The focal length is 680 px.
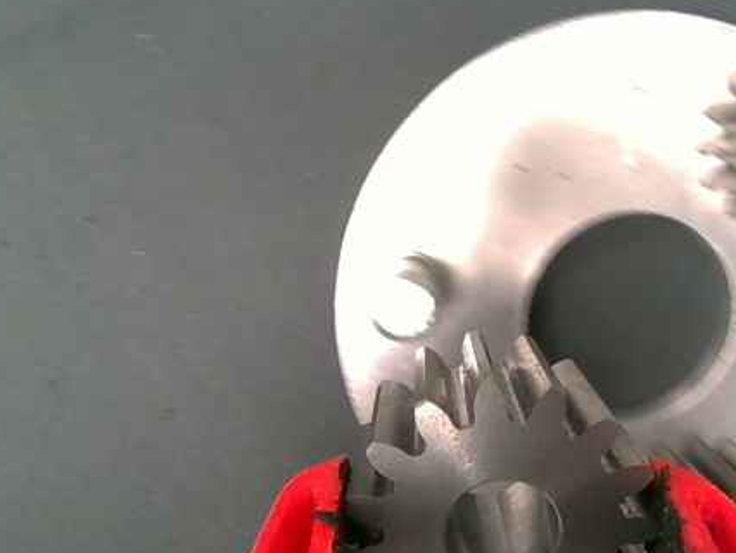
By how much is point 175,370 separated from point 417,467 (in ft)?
0.35

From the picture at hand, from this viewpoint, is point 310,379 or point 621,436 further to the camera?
point 310,379

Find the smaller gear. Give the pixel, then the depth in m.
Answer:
(498,510), 0.093 m

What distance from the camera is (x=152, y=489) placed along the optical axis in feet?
0.59

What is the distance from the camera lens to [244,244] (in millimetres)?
169

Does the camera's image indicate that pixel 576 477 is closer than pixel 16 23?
Yes

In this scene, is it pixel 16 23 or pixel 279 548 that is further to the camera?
pixel 16 23

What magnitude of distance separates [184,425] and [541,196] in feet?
0.35

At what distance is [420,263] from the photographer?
15.9 cm

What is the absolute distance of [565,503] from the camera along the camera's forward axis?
81 mm

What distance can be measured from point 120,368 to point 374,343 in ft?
0.21

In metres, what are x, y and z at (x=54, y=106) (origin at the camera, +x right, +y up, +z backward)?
(-0.073, 0.040, -0.167)

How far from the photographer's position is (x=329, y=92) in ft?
0.53

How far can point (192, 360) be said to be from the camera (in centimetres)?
17.4

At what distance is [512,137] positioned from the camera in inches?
6.09

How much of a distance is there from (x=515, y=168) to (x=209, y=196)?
0.07 meters

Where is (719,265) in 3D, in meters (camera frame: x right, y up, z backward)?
(0.086, 0.003, -0.158)

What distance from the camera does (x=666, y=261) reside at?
16.2cm

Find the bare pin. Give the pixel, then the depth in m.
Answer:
(418, 291), 0.158 m
